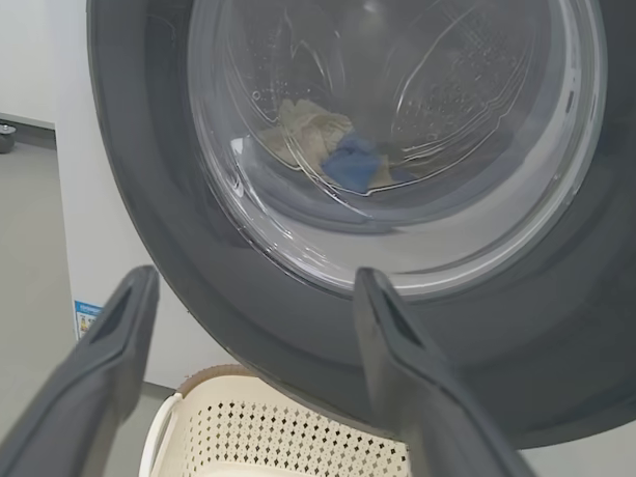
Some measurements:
The basket at [267, 470] has a depth from the camera of 61.4 cm.
Between point [239, 475] and point [80, 10], the lens is nearest to point [80, 10].
Between point [586, 474] and point [211, 428], the one that comes first in depth is point [211, 428].
Along the camera's viewing axis, point [3, 37] is 104.7 cm out.
Along the camera's viewing axis, point [30, 68] is 108.1 cm out.
The camera's distance to point [118, 44] comes out to 39.8 cm.
A string stretched from point [118, 44] to the basket at [267, 470] would measure 50.0 cm.
